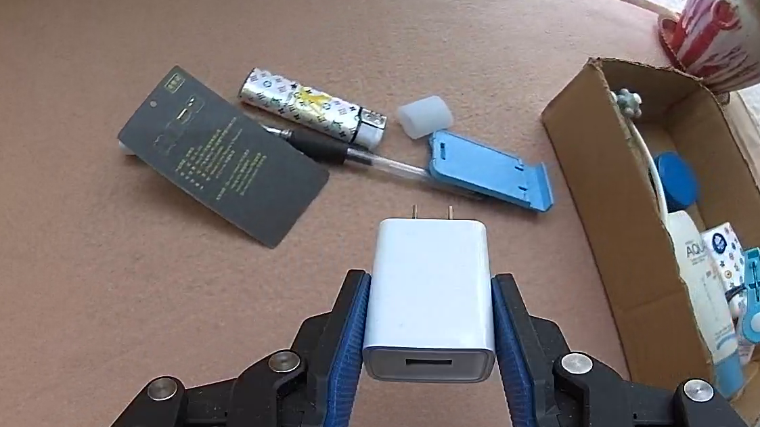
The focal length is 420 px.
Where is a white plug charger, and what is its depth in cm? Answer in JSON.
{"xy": [429, 329], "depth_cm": 10.1}
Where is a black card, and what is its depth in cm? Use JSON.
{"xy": [185, 130], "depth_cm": 17.1}
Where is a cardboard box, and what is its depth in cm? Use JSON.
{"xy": [681, 118], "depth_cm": 33.8}
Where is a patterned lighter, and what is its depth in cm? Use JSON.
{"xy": [267, 91], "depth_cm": 20.9}
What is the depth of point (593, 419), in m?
0.061
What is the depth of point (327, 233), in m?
0.199
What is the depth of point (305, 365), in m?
0.076
